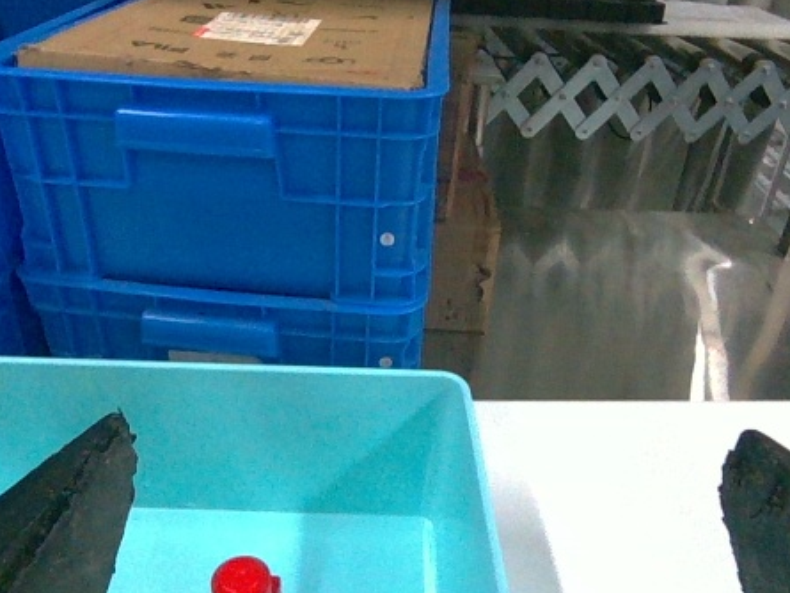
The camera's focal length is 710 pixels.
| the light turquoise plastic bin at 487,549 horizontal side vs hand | Right. |
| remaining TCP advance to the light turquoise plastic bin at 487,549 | 11 centimeters. |
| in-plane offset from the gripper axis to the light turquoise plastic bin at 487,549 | 4 centimeters to the right and 16 centimeters down. |
